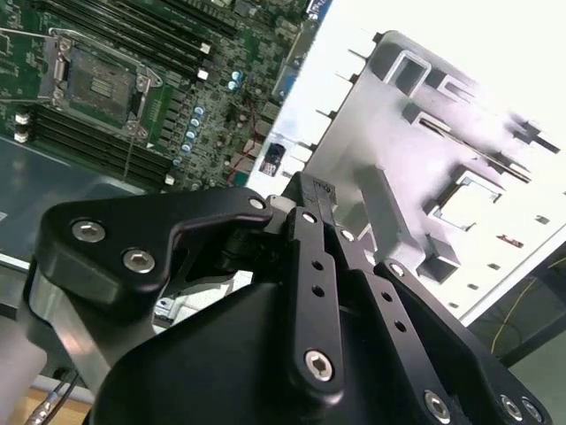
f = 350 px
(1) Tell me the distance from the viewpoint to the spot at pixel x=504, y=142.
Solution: 35.5 cm.
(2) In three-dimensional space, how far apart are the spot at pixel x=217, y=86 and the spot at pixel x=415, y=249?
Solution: 22.3 cm.
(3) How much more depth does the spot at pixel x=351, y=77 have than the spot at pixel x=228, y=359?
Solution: 26.7 cm.
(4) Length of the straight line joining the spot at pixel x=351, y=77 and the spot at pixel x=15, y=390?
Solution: 48.6 cm.
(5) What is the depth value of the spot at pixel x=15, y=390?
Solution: 38.0 cm.
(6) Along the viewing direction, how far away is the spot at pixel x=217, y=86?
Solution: 32.4 cm.
